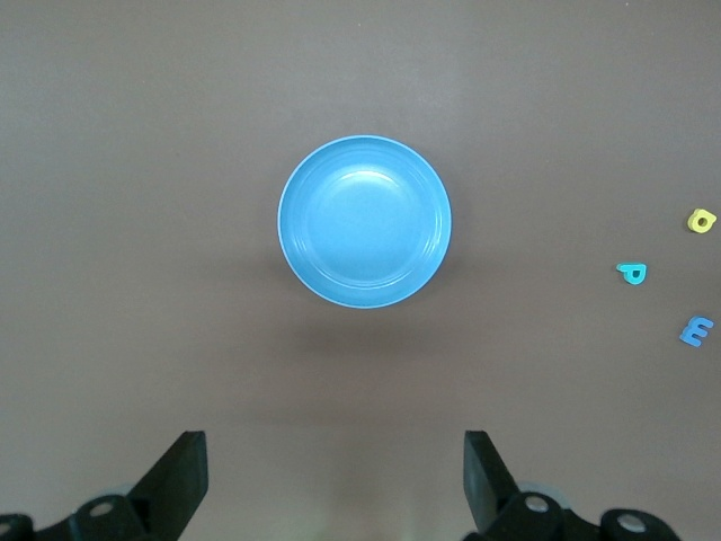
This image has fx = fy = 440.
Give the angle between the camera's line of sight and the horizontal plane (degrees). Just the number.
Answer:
77
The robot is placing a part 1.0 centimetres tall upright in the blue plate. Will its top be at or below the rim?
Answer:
yep
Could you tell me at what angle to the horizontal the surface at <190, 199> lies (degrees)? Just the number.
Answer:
0
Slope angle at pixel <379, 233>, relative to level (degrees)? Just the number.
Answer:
2
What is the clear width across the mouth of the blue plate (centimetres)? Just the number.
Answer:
18.6
